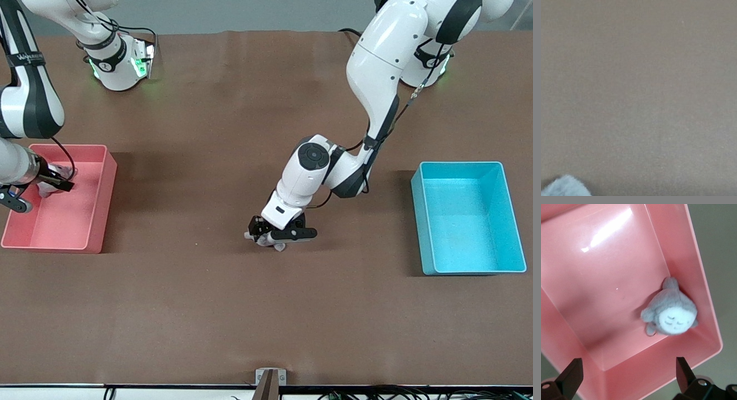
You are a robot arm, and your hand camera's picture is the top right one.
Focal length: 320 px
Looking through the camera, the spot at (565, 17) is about 194 mm away.
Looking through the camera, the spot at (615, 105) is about 192 mm away.
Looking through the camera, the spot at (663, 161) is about 194 mm away.
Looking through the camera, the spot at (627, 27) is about 204 mm away.
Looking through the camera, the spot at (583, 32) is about 196 mm away.
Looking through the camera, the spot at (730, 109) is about 214 mm away.
